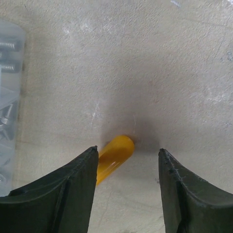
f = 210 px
Do you need to move left to be aligned with the yellow-handled screwdriver at 114,154? Return a boolean.

true

